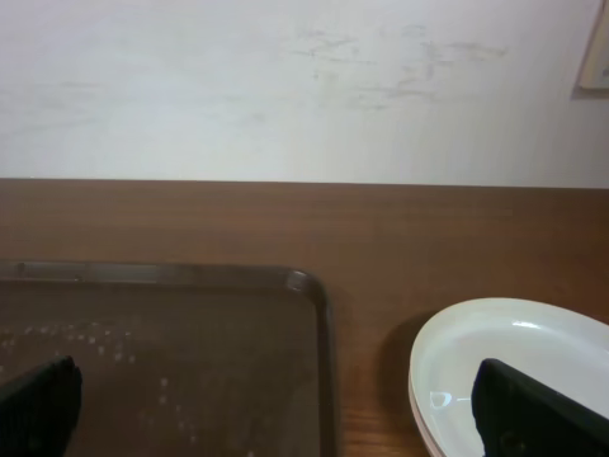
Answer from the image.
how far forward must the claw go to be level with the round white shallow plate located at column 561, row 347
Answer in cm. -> Projected onto the approach axis, the distance from the fingertips to the round white shallow plate located at column 561, row 347 comes to 17.7 cm.
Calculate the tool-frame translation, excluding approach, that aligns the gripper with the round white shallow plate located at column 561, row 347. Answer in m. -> In the gripper's own frame, pointing the fingers straight at the round white shallow plate located at column 561, row 347 calls for a shift of 0.220 m to the right and 0.143 m down.
